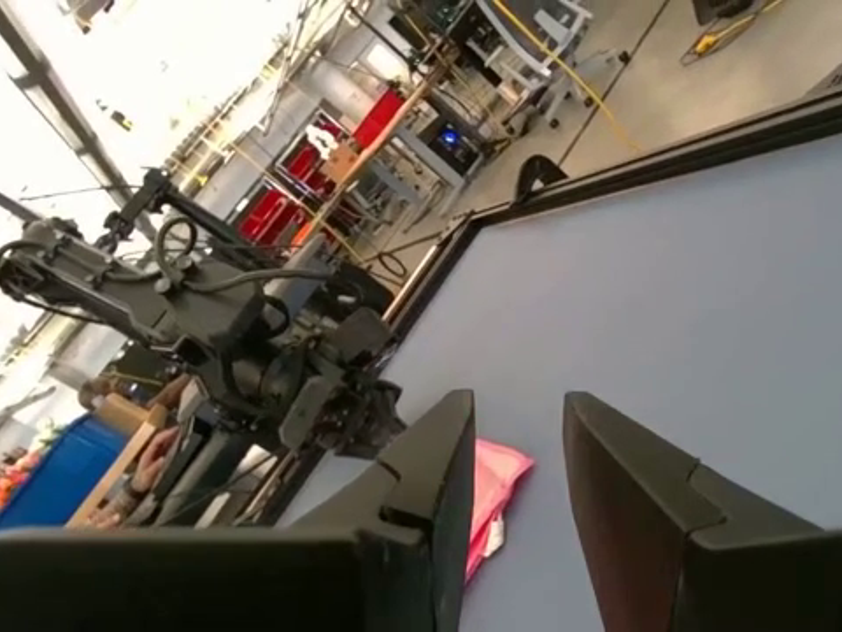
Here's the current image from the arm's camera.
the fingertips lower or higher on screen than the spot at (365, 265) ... lower
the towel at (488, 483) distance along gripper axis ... 20.7 centimetres
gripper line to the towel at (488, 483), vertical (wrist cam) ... 16.9 centimetres down
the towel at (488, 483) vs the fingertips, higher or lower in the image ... lower
